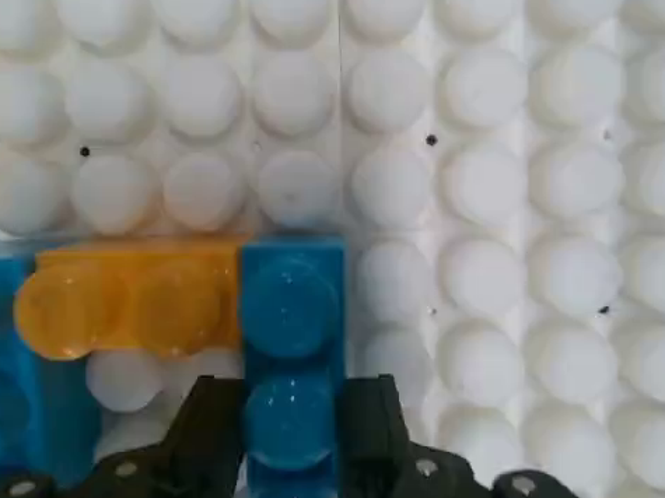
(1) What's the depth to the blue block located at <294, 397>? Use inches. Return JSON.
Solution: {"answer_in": 5.2}
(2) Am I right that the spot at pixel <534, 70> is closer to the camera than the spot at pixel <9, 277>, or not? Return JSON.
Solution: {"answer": false}
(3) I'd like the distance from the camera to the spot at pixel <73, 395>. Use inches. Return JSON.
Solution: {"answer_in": 7.1}
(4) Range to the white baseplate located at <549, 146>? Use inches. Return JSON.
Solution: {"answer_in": 7.2}
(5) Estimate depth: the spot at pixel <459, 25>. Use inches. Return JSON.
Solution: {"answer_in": 6.9}
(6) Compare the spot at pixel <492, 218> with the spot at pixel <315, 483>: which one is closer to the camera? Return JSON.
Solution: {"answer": "spot at pixel <315, 483>"}
